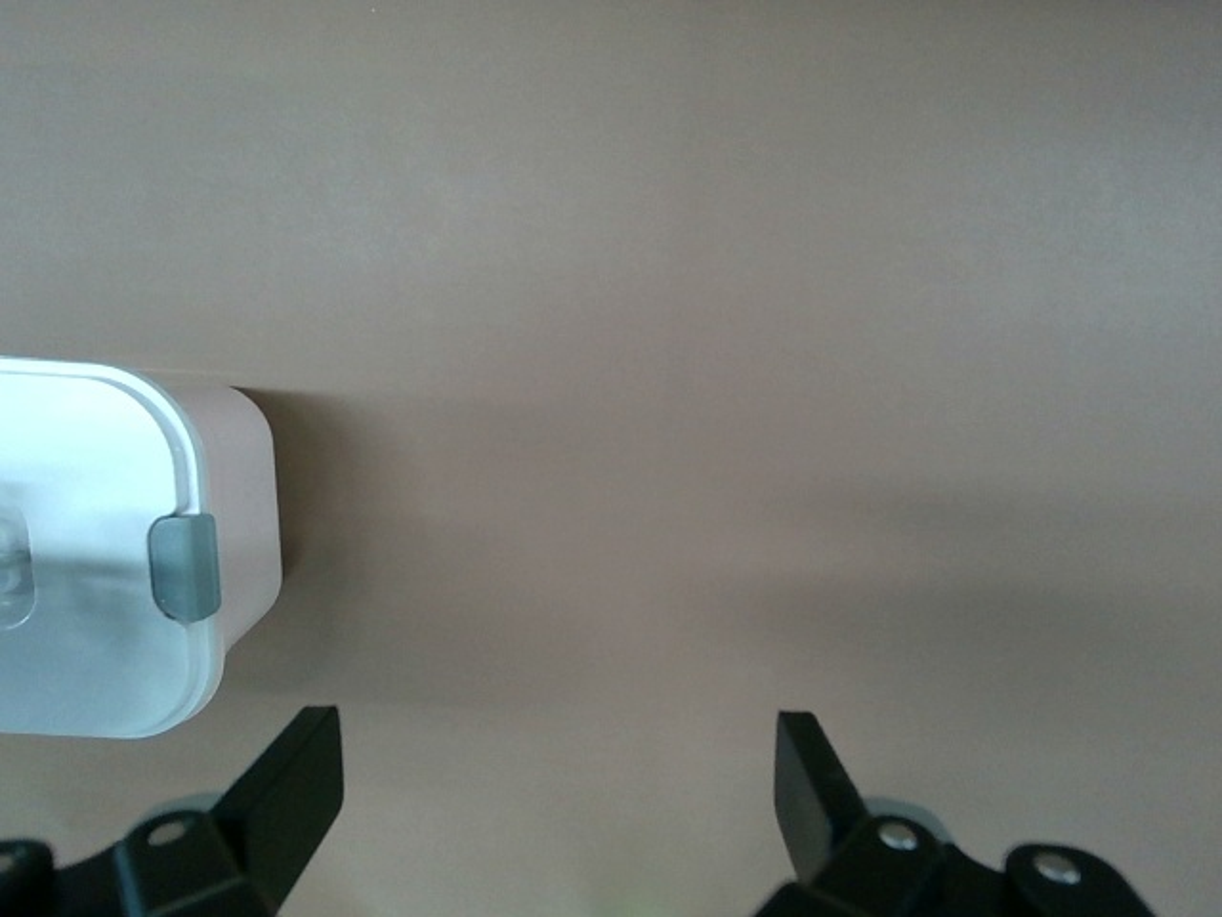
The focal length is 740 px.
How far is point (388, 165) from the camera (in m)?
0.53
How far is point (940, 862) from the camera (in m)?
0.10
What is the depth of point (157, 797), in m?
0.65
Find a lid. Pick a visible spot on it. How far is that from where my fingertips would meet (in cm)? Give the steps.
Where the fingertips would meet: pixel (567, 730), depth ≈ 16.4 cm
Lid: pixel (111, 650), depth ≈ 45.2 cm
Ahead = object depth - fingertip depth = 45.2 - 16.4 = 28.8 cm
Right of the fingertips ≈ -30.1 cm
Down from the fingertips ≈ 5.7 cm
Distance = √(ahead² + right² + down²) = √(28.8² + (-30.1)² + 5.7²) = 42.0 cm
